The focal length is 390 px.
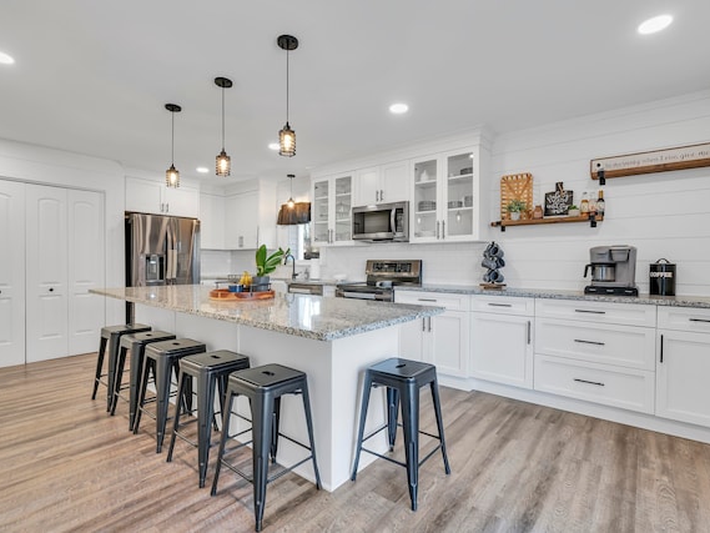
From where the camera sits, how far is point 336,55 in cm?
240

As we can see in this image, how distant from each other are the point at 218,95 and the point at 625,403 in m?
3.75

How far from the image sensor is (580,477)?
2.06 meters

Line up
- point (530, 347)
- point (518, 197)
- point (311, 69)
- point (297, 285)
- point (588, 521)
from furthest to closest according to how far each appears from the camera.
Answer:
point (297, 285) > point (518, 197) > point (530, 347) > point (311, 69) > point (588, 521)

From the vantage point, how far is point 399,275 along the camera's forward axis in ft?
14.4

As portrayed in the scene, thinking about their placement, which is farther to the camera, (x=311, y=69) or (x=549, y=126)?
(x=549, y=126)

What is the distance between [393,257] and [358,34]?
272cm

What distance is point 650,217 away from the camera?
3119 millimetres

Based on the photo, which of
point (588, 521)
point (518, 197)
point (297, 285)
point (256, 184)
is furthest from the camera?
point (256, 184)

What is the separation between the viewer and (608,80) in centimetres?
272

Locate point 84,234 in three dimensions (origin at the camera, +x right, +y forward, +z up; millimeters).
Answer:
(-3289, 4685, 395)

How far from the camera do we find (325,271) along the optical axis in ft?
17.3

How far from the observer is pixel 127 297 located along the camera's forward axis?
2.79 m

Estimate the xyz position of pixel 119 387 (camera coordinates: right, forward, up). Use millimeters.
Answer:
(-1746, 2855, -895)

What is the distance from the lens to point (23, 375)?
385 cm

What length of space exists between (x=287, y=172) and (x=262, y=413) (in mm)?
4371

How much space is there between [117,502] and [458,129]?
373cm

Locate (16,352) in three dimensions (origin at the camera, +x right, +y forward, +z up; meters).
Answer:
(-3.69, 4.21, -0.94)

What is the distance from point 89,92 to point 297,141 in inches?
71.5

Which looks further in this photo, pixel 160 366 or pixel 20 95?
pixel 20 95

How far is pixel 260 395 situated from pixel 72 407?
2260mm

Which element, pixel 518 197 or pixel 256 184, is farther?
pixel 256 184

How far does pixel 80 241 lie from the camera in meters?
4.65
